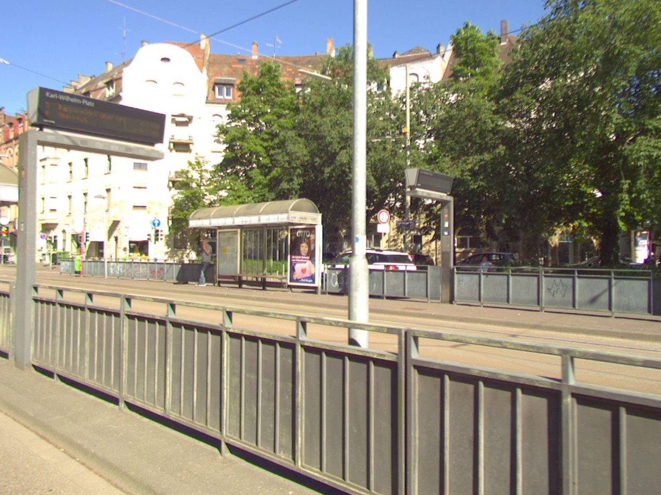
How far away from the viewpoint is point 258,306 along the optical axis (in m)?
14.4

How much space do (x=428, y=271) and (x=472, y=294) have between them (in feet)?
12.2

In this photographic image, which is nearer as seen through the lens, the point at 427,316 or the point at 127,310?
the point at 427,316

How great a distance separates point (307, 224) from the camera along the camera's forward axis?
51.0 ft

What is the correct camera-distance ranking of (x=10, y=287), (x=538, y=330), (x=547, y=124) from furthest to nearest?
(x=547, y=124) → (x=538, y=330) → (x=10, y=287)

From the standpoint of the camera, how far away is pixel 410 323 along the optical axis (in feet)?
36.2

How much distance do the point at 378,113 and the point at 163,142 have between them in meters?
5.00

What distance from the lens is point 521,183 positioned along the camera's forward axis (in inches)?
761

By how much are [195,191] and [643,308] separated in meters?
42.5

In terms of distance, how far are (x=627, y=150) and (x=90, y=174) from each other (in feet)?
156

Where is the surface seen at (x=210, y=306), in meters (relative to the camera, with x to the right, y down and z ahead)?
(-3.40, 1.61, 14.64)

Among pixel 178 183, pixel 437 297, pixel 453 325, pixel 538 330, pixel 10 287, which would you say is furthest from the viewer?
pixel 178 183

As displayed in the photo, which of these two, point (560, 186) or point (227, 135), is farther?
point (227, 135)

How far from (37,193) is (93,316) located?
6697mm

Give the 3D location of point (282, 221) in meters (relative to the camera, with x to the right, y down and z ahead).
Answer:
(-1.43, -0.75, 15.21)

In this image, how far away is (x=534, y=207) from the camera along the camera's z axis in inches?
867

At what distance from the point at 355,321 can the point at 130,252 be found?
39889 mm

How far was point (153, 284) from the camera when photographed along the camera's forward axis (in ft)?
73.4

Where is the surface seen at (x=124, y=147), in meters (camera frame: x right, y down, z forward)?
(-2.65, -1.24, 6.58)

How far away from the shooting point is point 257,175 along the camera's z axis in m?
32.9

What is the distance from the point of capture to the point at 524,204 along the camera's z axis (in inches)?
887

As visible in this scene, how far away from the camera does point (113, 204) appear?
154 ft

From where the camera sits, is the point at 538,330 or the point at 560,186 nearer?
the point at 538,330
